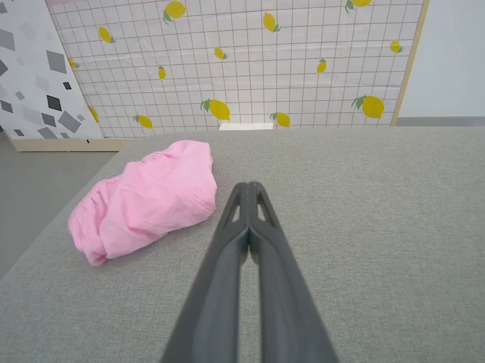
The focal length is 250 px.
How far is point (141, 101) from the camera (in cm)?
101.1
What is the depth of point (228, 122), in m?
1.021
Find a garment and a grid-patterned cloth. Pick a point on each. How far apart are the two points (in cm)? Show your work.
Garment: at (150, 202), depth ~ 24.7 cm
Grid-patterned cloth: at (267, 81), depth ~ 90.7 cm
Difference across the image ~ 41.2 cm
Depth difference = 90.7 - 24.7 = 66.0 cm
Total distance = sqrt(difference across the image**2 + depth difference**2) = sqrt(41.2**2 + 66.0**2) = 77.8 cm
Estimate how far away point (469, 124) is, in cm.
107.0
